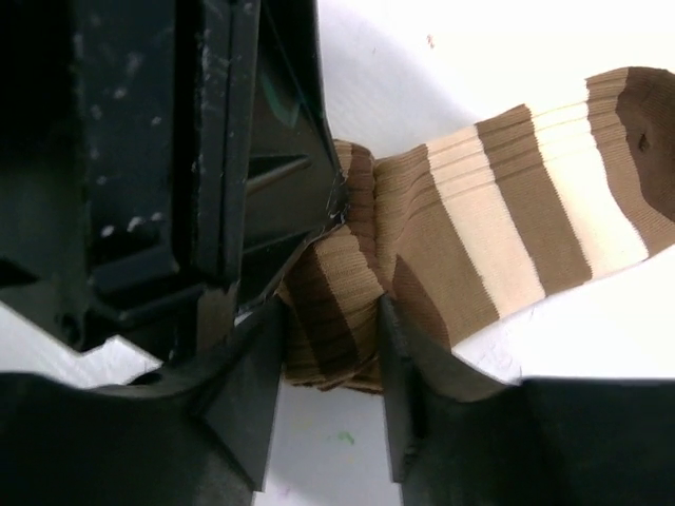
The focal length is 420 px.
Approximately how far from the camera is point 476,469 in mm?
44

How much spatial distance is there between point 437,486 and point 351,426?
0.340ft

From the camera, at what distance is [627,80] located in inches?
6.44

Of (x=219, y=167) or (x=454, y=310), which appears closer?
(x=219, y=167)

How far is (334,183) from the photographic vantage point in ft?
0.410

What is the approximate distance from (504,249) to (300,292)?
3.29 inches

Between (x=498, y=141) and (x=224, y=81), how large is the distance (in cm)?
13.7

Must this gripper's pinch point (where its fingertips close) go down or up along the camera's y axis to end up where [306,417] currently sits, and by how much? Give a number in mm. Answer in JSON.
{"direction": "down", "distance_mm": 45}

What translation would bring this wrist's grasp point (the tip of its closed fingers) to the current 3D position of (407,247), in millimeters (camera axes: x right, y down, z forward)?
(29, -20, 8)

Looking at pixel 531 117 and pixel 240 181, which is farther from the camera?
pixel 531 117

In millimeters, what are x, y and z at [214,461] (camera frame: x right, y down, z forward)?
(-22, 35, 69)

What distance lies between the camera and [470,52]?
172 millimetres

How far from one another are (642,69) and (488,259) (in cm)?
9.8

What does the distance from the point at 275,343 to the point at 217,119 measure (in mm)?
81

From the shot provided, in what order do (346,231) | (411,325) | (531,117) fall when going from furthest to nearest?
(531,117), (346,231), (411,325)

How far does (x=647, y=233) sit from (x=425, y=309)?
98mm

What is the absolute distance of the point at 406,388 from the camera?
7.3 cm

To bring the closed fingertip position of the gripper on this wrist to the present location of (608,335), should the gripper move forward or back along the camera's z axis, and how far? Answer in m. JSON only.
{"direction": "forward", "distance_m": 0.023}

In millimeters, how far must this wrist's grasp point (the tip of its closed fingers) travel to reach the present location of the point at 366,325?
17

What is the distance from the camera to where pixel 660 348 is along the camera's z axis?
174mm

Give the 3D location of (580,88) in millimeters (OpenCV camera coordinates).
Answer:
(96, -67, 169)

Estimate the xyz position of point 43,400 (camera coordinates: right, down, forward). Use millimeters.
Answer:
(-26, 13, 35)

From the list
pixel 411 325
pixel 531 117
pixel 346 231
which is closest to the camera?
pixel 411 325

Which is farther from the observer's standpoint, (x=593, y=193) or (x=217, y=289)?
(x=593, y=193)

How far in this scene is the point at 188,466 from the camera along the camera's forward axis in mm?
62

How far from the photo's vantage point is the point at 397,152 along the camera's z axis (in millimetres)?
166

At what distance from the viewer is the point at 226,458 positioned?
75 mm
